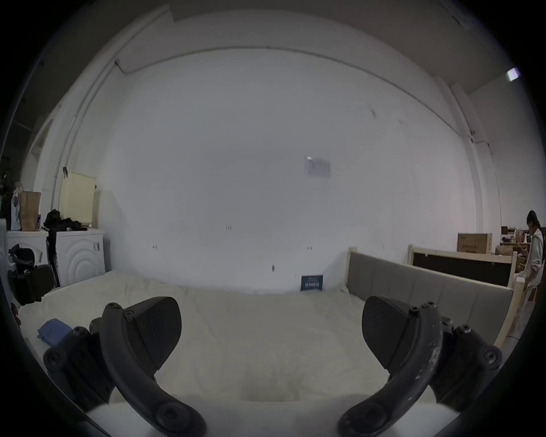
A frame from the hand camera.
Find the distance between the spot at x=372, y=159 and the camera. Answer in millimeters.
Approx. 1290 mm
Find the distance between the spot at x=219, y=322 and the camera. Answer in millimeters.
Approx. 642 mm
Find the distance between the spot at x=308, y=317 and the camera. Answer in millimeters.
Approx. 733 mm
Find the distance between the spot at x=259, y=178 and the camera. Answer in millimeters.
Approx. 1184 mm
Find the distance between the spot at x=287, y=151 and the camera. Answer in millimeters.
Approx. 1214 mm
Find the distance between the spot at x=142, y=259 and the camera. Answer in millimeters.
Approx. 1057 mm
